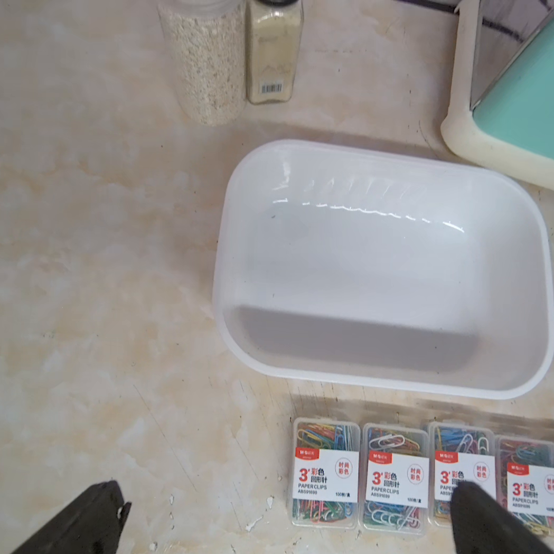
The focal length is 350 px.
how far forward along the approach axis is the box at x=371, y=382 relative to the finger tips
[inches]
5.8 in in the pointing direction.
In the left-right direction, how far is the box at x=371, y=382 from the fingers in inches?
My estimate is 2.7 in right.
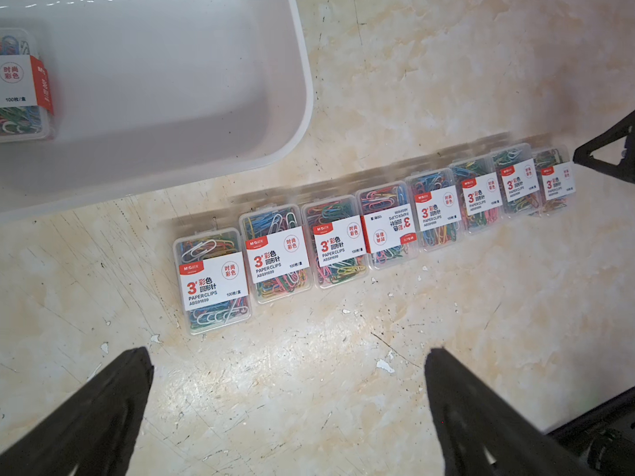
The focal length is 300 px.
how far forward along the approach axis is the storage box at x=305, y=97 relative to the finger tips
[inches]
5.9 in in the pointing direction.
In the left-right direction, how far is the storage box at x=305, y=97 from the fingers in inches?
My estimate is 0.7 in right.
